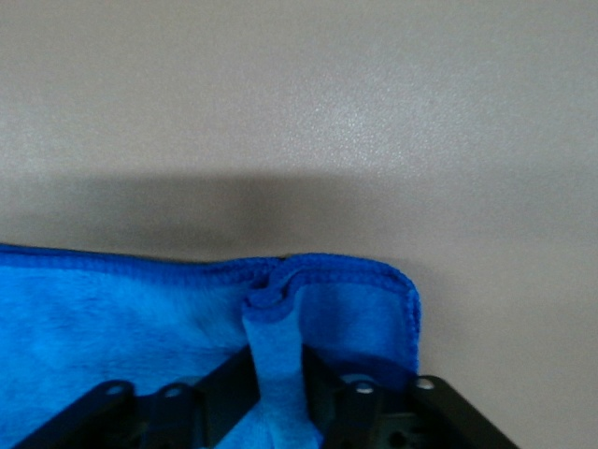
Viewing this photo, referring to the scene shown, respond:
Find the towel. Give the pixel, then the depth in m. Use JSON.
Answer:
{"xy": [271, 345], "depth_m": 0.123}

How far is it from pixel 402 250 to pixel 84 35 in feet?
0.461

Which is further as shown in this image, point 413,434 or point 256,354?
point 256,354

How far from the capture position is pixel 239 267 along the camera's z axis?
137 millimetres

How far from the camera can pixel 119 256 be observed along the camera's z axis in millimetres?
140

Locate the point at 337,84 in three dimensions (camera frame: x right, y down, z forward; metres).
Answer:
(0.013, -0.051, 0.131)

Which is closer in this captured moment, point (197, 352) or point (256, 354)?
point (256, 354)

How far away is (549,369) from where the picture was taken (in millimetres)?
148

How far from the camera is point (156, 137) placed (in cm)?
13.3

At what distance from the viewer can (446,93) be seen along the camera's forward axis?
0.131 m

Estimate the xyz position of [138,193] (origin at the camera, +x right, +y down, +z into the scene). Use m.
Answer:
(-0.062, -0.012, 0.136)

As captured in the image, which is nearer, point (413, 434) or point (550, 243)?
point (413, 434)

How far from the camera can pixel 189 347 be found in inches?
5.71

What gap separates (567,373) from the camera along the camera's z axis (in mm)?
148

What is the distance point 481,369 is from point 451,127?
0.098m

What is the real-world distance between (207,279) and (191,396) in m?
0.042

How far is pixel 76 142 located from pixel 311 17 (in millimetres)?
98

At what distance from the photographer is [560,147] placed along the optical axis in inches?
5.25
